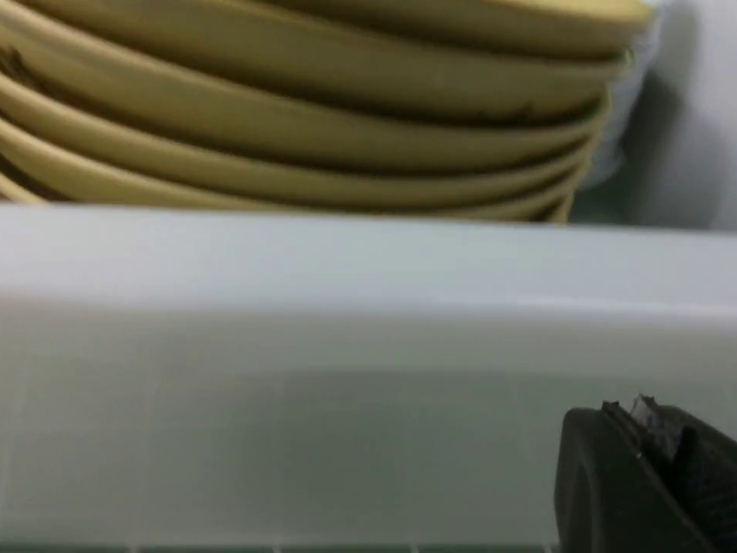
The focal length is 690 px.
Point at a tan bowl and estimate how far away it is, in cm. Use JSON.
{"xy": [189, 104], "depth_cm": 14.0}
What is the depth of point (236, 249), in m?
0.12
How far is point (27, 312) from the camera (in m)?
0.11
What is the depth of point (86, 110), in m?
0.15
